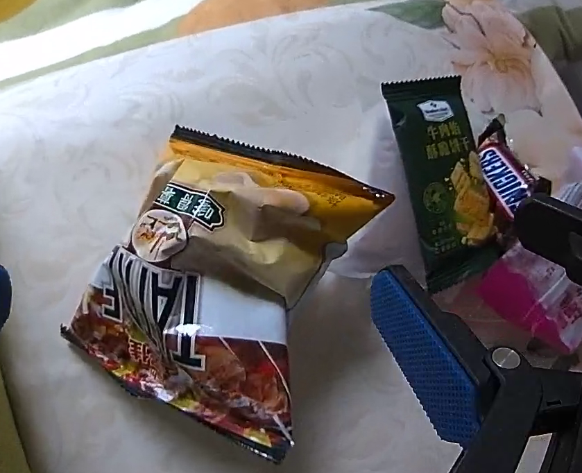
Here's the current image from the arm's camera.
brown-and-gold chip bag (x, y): (227, 275)
